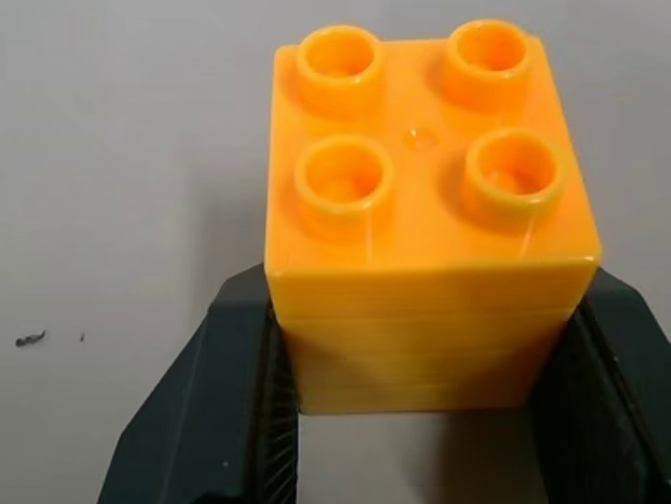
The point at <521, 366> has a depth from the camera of eighty-three millimetres.
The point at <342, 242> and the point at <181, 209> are fifty-six millimetres apart.
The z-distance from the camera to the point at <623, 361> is sixty-six millimetres.
